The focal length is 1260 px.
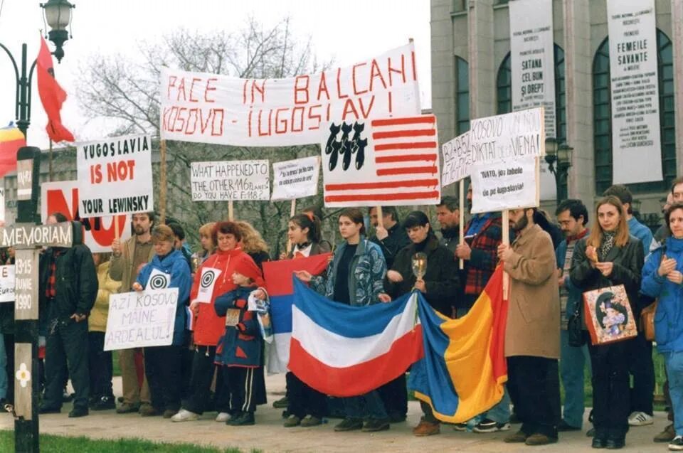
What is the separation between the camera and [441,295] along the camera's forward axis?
11.3 m

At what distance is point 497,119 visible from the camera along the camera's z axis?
1114cm

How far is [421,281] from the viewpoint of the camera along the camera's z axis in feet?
36.9

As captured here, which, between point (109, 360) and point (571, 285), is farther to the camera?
point (109, 360)

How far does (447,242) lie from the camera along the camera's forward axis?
39.3 feet

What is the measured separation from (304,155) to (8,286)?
31.6 metres

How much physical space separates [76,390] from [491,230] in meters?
5.29

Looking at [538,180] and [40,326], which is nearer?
[538,180]

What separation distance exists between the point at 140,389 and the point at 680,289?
265 inches

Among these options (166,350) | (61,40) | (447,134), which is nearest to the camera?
(166,350)

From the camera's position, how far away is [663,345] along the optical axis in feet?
32.5

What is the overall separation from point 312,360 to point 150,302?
2.32 meters

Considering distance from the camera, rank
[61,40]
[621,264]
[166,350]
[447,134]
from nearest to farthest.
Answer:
[621,264] < [166,350] < [61,40] < [447,134]

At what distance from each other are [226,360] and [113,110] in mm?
39242

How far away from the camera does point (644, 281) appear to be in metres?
9.92

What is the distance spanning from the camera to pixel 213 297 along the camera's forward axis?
503 inches

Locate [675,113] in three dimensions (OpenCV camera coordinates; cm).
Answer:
(1289, -437, 4844)

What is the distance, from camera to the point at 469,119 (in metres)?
54.1

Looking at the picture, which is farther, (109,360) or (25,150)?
(109,360)

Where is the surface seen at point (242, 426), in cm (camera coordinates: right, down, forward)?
(-97, 197, 1238)

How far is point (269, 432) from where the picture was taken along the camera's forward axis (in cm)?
1180

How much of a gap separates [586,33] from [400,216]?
13.2m

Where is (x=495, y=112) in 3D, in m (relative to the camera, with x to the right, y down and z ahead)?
(6.58, -4.87, 53.66)
